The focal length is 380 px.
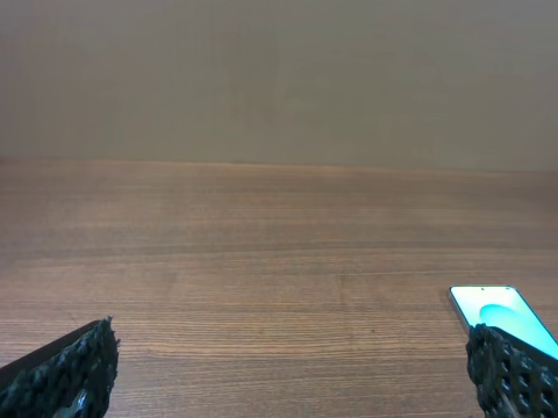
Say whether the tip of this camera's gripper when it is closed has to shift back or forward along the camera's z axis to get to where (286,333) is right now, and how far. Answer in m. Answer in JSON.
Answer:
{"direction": "forward", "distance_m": 0.224}

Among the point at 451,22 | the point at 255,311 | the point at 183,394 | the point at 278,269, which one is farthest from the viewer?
the point at 451,22

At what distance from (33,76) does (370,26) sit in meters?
0.492

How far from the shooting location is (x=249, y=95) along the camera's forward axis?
0.578 m

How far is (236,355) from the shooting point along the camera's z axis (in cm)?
30.0

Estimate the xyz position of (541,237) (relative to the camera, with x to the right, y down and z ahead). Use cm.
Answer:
(33.6, 3.7, 45.9)

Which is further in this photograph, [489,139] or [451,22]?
[489,139]

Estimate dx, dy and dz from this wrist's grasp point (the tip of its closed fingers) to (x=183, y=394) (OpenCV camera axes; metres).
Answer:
(-0.072, 0.098, 0.176)

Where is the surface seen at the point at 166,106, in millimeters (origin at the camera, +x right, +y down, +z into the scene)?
(-170, -157, 586)

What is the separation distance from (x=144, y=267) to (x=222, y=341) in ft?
0.432

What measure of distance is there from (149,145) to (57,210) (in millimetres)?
182

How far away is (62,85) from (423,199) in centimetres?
55.8

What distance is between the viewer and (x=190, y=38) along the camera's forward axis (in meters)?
0.538

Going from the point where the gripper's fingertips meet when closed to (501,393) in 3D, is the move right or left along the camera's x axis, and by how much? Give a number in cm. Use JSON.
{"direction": "right", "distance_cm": 4.6}

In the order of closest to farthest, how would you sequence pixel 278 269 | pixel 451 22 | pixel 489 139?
pixel 278 269 → pixel 451 22 → pixel 489 139

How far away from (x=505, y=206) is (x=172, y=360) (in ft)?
1.613

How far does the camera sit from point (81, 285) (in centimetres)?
36.7

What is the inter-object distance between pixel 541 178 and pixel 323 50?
0.436 metres

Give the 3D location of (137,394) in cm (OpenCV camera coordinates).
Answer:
(-9.9, 13.1, 27.0)

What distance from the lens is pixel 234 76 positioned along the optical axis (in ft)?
1.849

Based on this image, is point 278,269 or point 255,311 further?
point 278,269

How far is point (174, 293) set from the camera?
0.361 metres

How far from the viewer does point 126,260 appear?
0.402 meters

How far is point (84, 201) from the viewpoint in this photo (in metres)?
0.507

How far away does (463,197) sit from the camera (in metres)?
0.549

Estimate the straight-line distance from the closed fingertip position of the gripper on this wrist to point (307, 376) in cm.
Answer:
21.1

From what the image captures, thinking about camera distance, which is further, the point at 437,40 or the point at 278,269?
the point at 437,40
